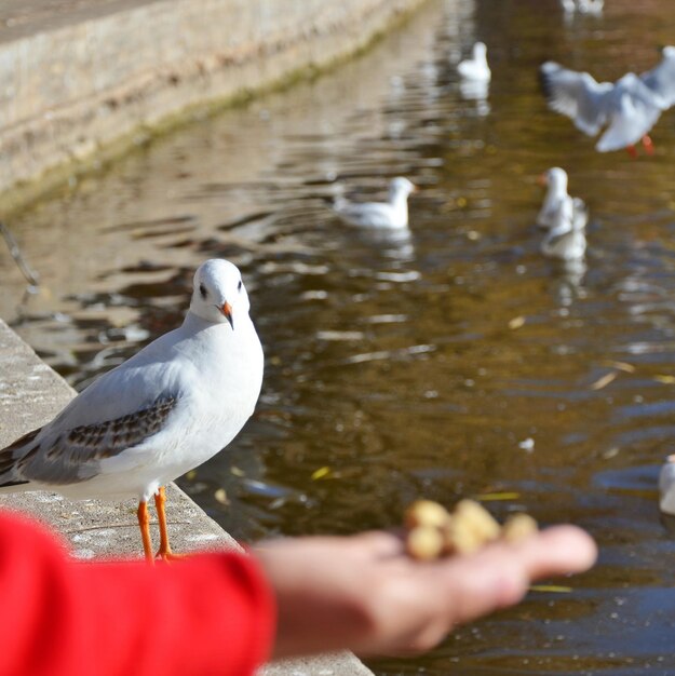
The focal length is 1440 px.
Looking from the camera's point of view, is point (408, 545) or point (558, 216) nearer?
point (408, 545)

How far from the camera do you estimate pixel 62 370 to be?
24.6 ft

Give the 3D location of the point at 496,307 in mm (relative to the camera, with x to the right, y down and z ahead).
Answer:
(919, -178, 8320)

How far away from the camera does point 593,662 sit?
4.56 meters

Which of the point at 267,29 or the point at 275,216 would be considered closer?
the point at 275,216

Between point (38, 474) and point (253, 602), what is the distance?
2.60m

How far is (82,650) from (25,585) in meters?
0.06

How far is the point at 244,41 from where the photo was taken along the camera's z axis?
55.9 feet

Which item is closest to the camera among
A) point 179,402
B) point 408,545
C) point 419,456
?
point 408,545

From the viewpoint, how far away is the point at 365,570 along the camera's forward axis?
1057mm

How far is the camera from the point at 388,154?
42.4 feet

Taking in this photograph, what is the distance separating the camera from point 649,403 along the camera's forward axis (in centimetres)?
679

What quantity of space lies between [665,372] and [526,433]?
1132mm

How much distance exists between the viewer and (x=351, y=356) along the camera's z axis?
24.9ft

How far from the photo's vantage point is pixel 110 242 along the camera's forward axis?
9.99 metres

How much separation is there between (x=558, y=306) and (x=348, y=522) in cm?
311

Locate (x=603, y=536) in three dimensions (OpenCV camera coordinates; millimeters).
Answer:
(1006, 750, 5441)

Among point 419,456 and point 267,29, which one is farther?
point 267,29

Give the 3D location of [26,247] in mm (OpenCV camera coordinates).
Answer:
(-2158, -626, 9969)

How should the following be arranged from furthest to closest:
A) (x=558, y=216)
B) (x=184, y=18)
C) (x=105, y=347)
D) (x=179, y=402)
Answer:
(x=184, y=18) → (x=558, y=216) → (x=105, y=347) → (x=179, y=402)

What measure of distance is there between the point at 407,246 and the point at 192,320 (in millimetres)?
6344

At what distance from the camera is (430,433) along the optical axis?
21.2 ft

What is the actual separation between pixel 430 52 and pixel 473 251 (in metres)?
11.9
